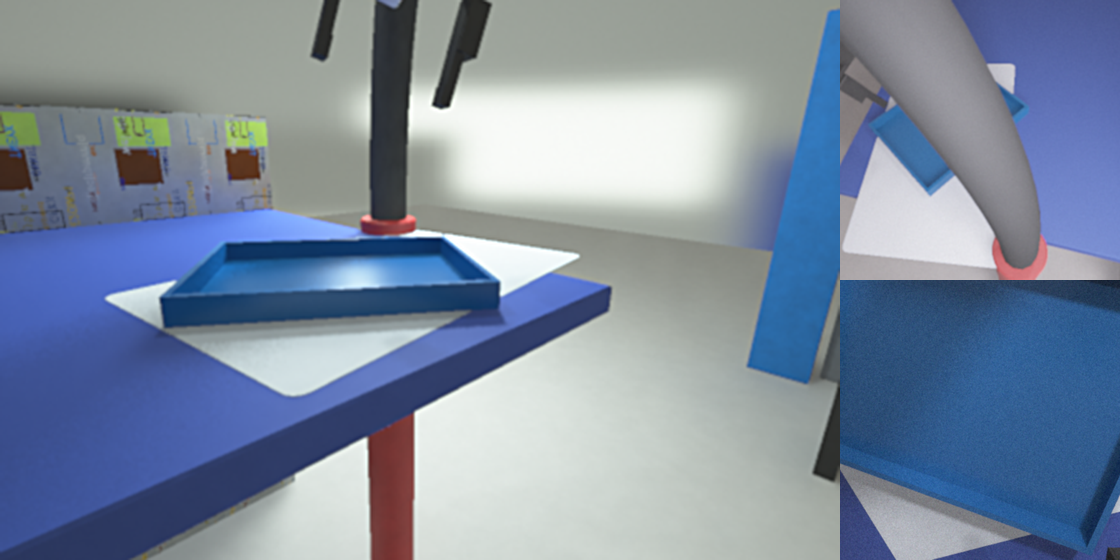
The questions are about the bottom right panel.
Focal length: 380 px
depth from camera for the tray at (999,390)

30.2cm

How far from the camera would you say the spot at pixel (969,449) is?

32.8cm

What distance is the spot at pixel (1076,488) from the camera at?

31.7cm

Is the spot at pixel (917,323) less than 43cm away from where the picture was taken? Answer yes or no.

yes

As seen in the photo, which lies farther from the camera: the spot at pixel (873,347) or the spot at pixel (932,529)?

the spot at pixel (932,529)

What's the camera's distance to the spot at pixel (870,297)?

30.0cm

Depth of the spot at pixel (1076,306) from the viewer?

26.8cm

